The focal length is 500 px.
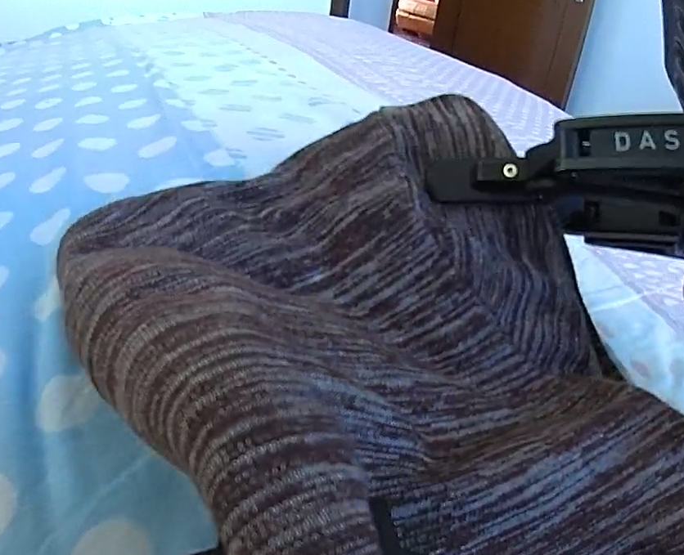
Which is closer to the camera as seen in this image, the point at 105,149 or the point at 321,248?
the point at 321,248

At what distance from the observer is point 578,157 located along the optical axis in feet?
0.476

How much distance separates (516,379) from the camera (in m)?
0.177

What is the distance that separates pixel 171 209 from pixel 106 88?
42.1cm

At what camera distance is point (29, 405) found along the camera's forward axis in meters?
0.174

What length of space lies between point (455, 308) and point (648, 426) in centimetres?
8.4

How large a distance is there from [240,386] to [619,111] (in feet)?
7.845

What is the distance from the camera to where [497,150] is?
21.3 cm

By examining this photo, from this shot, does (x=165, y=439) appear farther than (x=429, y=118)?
No

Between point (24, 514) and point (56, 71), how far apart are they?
2.229 ft

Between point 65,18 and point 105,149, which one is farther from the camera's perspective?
point 65,18

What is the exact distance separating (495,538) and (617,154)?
0.123 metres

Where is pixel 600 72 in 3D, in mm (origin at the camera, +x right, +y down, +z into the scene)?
(1180, -1008, 1969)

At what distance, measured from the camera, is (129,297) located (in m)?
0.133

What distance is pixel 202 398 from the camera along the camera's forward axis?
0.101 metres

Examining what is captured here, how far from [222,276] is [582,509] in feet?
0.449

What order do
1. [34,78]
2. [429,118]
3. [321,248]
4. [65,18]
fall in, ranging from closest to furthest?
[321,248]
[429,118]
[34,78]
[65,18]

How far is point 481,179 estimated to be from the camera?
0.187 meters

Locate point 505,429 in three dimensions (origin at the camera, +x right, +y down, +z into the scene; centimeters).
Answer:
(5.6, 4.9, 15.8)

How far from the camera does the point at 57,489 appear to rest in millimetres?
147

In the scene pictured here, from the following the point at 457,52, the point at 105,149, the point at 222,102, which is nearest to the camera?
the point at 105,149

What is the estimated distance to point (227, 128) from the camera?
0.407 metres

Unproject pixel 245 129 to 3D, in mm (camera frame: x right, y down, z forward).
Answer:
(-78, -128, 409)
